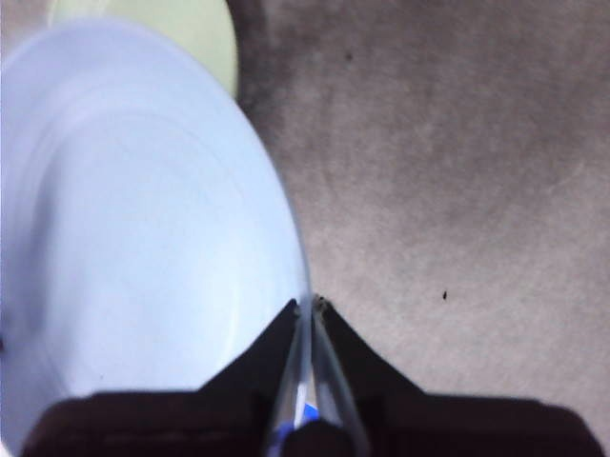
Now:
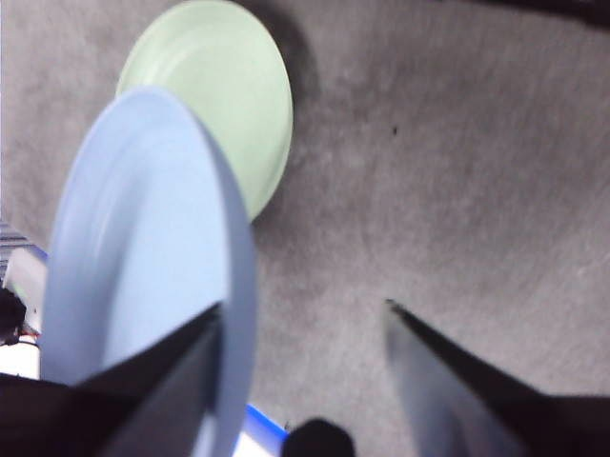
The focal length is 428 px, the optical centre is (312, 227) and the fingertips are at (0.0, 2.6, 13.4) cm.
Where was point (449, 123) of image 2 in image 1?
[405, 42]
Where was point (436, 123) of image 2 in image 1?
[391, 44]
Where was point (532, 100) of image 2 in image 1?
[491, 6]
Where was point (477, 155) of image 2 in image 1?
[437, 75]
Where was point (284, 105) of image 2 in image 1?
[226, 32]
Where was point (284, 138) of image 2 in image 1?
[230, 70]
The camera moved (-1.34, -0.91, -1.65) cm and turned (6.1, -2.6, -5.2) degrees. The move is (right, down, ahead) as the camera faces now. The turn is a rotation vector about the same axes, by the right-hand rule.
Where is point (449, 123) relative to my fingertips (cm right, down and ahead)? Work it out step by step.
Same point in image 1: (405, 42)
Lens distortion: small
Without the rotation = (405, 42) rotated by (-6.1, 2.6, 5.2) degrees = (436, 102)
Shift in y = 102 − 123 = -21 px
Pixels from centre = 102 − 227 = -125 px
Depth = (focal length × move down − pixels from centre × move ahead) / shift = (428 × (-0.91) − (-125) × (-1.65)) / (-21) = (-389.48 − 206.25) / (-21) = -595.73 / (-21) = 28.4 cm
Right of the camera = (x − centre x) × depth / focal length = (449 − 312) × 28.4 / 428 = 9.1 cm
Down from the camera = (y − centre y) × depth / focal length = (123 − 227) × 28.4 / 428 = -6.9 cm
Offset = (right, down, depth) − fingertips = (9.1, -6.9, 28.4) − (0.0, 2.6, 13.4) = (9.1, -9.5, 15.0) cm
Between the fingers? no
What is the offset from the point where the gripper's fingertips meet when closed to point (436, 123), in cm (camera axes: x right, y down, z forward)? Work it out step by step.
Same point in image 1: (391, 44)
Lens distortion: small
Without the rotation = (391, 44) rotated by (-6.1, 2.6, 5.2) degrees = (422, 103)
Shift in y = 103 − 123 = -20 px
Pixels from centre = 103 − 227 = -124 px
Depth = (focal length × move down − pixels from centre × move ahead) / shift = (428 × (-0.91) − (-124) × (-1.65)) / (-20) = (-389.48 − 204.6) / (-20) = -594.08 / (-20) = 29.7 cm
Right of the camera = (x − centre x) × depth / focal length = (436 − 312) × 29.7 / 428 = 8.6 cm
Down from the camera = (y − centre y) × depth / focal length = (123 − 227) × 29.7 / 428 = -7.2 cm
Offset = (right, down, depth) − fingertips = (8.6, -7.2, 29.7) − (0.0, 2.6, 13.4) = (8.6, -9.8, 16.3) cm
Between the fingers? no
